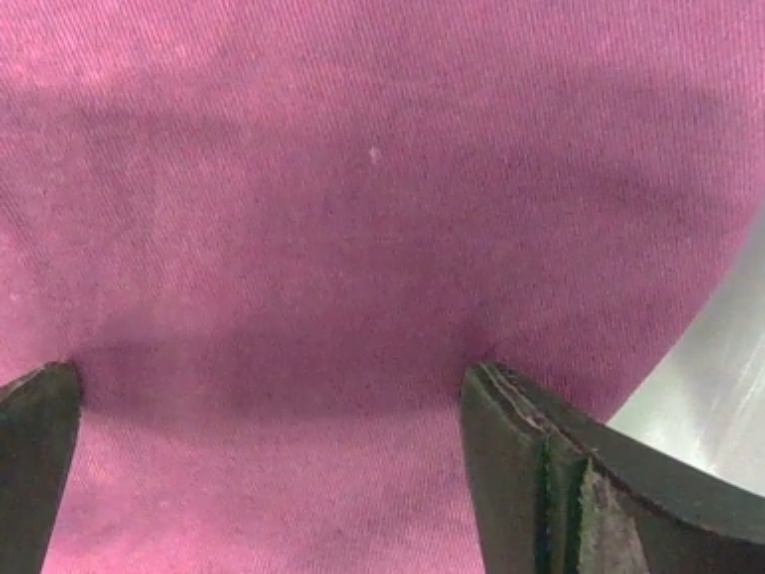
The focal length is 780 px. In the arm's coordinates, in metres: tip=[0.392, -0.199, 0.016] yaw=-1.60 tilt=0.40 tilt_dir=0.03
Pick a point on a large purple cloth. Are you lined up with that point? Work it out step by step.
Large purple cloth: pixel (267, 114)
Going straight down, the gripper lands at: (269, 377)
Offset right in the image: about 0.001 m
Offset up in the image: about 0.051 m
Image right, in the arm's axes = (cos(yaw), sin(yaw)) = (cos(-1.60), sin(-1.60)) = (-0.029, -1.000)
Image up, in the arm's axes = (-sin(yaw), cos(yaw)) = (1.000, -0.029)
Move = offset right * image right + offset up * image up = 0.001 * (-0.029, -1.000) + 0.051 * (1.000, -0.029) = (0.051, -0.002) m
Target = tip + move = (0.392, -0.199) + (0.051, -0.002) = (0.443, -0.201) m
Distance to move = sqrt(0.051^2 + (-0.002)^2) = 0.051 m
Lined up (within 0.02 m)? 0.051 >= 0.02, so no
